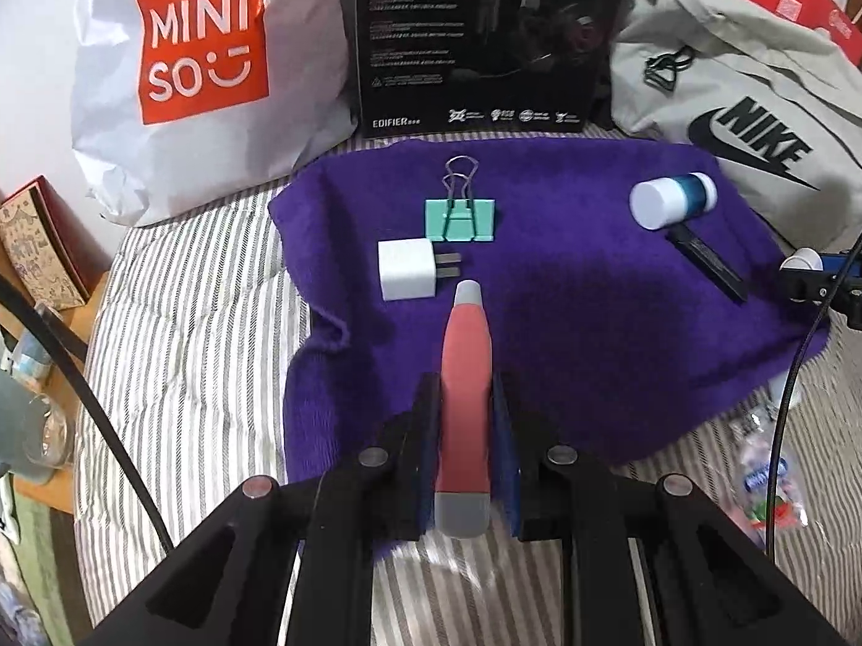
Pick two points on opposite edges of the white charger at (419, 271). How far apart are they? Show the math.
Actual size ≈ 3.2 cm
Edge pixels: (417, 238), (422, 297)
Apparent size = sqrt((422 - 417)^2 + (297 - 238)^2) = 59 px
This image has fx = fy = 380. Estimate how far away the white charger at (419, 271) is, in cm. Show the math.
Distance from the camera = focal length * actual size / apparent size = 380 * 3.2 / 59 = 20.6 cm
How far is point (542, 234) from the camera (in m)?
0.249
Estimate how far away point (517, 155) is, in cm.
26.1
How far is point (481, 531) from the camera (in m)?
0.095
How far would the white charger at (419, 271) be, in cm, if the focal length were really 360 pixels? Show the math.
Distance from the camera = focal length * actual size / apparent size = 360 * 3.2 / 59 = 19.5 cm
